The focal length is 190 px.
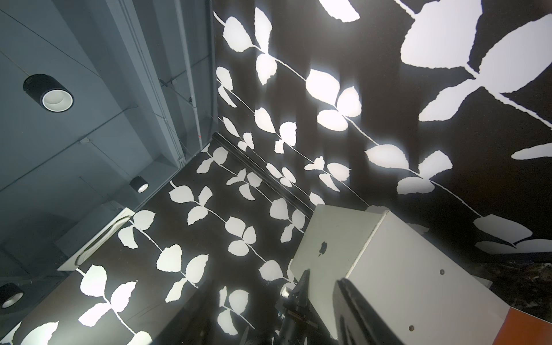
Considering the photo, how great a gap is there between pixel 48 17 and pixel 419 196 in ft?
9.725

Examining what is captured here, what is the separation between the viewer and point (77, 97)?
2.122 meters

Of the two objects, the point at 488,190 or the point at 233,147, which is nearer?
the point at 488,190

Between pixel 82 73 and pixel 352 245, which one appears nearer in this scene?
pixel 352 245

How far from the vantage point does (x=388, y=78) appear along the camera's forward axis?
1.172 feet

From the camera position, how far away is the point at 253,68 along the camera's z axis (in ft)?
1.766

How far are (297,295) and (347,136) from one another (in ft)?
1.282

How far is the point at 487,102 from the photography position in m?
0.302

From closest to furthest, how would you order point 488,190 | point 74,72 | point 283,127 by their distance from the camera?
point 488,190 < point 283,127 < point 74,72

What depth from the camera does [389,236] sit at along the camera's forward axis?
0.306 meters

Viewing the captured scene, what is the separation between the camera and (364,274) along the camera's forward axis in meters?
0.300

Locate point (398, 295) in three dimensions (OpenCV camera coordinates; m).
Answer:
(0.194, 0.169, 0.297)

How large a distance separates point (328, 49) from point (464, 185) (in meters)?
0.400

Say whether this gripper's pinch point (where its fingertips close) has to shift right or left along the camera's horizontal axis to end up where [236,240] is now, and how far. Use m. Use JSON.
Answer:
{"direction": "left", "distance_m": 0.153}

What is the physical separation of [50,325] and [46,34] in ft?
7.794

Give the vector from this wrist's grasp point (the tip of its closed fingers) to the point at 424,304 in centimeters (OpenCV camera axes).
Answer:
(23.3, 13.1, 20.1)

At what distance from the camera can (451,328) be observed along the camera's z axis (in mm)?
294

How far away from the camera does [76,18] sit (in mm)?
1859

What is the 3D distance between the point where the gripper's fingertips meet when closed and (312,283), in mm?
398

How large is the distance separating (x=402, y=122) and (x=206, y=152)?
776 mm

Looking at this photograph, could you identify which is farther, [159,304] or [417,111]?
[159,304]

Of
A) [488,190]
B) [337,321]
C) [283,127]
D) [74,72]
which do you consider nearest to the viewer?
[337,321]

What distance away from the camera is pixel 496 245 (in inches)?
18.96

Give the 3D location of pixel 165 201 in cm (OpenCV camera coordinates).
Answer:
(-44.8, 9.7, 80.6)

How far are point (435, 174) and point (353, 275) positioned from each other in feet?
1.061

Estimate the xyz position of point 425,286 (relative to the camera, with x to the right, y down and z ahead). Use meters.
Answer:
(0.237, 0.158, 0.300)

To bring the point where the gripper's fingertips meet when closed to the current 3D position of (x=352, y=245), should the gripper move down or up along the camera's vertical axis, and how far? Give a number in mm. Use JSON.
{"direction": "down", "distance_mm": 61}
